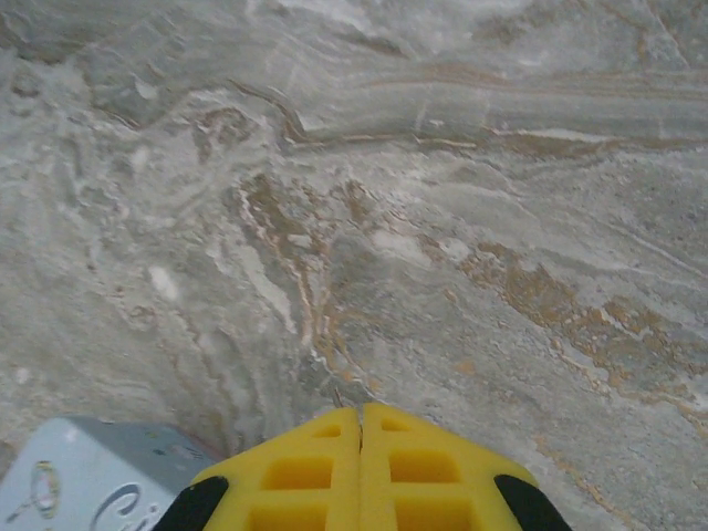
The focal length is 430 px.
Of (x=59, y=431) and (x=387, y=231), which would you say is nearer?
(x=59, y=431)

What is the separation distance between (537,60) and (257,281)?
0.227 metres

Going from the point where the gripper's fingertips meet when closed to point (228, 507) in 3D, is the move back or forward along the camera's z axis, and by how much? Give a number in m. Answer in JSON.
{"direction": "back", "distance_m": 0.036}

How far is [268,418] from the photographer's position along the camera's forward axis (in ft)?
0.771

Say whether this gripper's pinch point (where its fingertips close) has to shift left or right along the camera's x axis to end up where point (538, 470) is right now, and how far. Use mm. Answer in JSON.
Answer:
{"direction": "right", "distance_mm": 83}

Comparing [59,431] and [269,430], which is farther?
[269,430]

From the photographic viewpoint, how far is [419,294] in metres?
0.239

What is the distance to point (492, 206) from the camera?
0.247 m

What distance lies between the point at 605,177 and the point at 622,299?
70mm

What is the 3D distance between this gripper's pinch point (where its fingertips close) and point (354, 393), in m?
0.139

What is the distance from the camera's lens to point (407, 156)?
0.272 metres

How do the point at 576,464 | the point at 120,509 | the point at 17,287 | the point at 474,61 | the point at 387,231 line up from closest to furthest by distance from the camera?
the point at 120,509
the point at 576,464
the point at 387,231
the point at 474,61
the point at 17,287

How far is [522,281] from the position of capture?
22.8 centimetres

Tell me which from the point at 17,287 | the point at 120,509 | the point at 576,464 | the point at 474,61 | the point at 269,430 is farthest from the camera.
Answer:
the point at 17,287

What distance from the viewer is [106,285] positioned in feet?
0.966

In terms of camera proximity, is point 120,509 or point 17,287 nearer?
point 120,509

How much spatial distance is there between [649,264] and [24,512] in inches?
11.73

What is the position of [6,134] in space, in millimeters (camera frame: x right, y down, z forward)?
(-312, -118, 383)

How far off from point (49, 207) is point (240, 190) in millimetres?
167

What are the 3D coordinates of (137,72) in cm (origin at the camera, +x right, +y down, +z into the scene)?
(-18.7, -16.7, 36.8)

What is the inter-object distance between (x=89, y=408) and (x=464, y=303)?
235mm

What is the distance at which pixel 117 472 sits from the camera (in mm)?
164

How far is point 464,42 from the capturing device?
29.4 cm

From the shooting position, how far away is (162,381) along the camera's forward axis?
258 millimetres

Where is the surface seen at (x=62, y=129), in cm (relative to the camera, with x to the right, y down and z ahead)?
(-25.1, -11.7, 36.6)

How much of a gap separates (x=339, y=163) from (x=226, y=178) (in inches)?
3.24

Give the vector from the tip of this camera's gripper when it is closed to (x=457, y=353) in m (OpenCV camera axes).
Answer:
(0.052, 0.010, 0.130)
